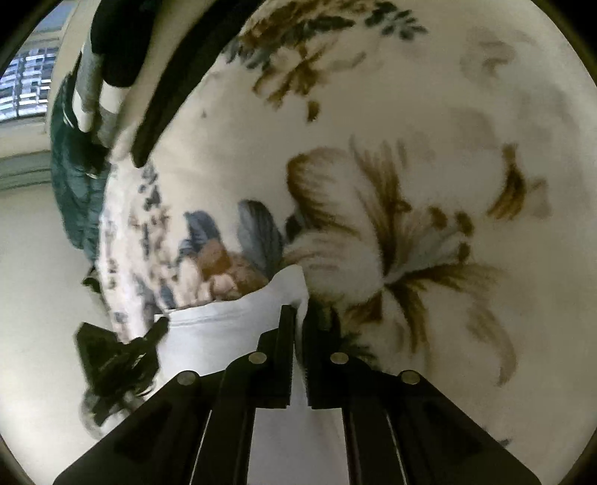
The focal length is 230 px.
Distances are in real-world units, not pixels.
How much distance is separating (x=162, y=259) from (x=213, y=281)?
113 millimetres

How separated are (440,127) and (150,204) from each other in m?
0.309

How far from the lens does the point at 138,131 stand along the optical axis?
204 mm

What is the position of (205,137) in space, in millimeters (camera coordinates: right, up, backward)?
(-81, 101, -169)

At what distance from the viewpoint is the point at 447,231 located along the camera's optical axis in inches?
3.19

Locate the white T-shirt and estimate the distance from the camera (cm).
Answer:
(231, 332), 16.8 cm

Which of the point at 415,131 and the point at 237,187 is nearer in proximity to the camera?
the point at 415,131

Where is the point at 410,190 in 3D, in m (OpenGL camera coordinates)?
(0.049, 0.028, -0.089)

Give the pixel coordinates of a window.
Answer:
[26,90]

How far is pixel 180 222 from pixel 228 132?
0.102m

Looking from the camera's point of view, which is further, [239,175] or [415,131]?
[239,175]

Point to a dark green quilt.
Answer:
(71, 179)

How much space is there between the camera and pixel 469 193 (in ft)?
0.238

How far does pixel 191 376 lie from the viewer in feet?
0.217

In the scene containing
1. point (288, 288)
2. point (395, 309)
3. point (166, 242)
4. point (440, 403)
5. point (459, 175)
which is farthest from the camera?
point (166, 242)

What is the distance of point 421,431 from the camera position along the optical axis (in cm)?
4.3

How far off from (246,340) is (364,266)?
0.103 m

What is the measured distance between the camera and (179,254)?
209 mm

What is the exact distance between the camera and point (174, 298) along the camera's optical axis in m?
0.230

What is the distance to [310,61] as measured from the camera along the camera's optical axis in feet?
0.340
